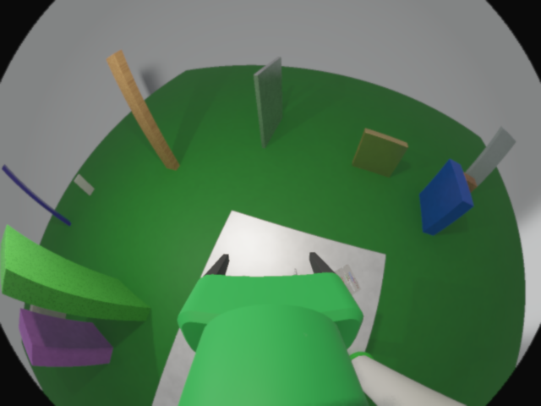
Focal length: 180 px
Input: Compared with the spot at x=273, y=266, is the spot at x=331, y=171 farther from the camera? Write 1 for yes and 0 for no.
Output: 1
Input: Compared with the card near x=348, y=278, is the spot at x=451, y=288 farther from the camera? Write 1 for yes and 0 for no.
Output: 1
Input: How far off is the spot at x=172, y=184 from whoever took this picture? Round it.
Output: 1.9 m
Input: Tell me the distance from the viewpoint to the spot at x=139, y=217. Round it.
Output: 1.7 m
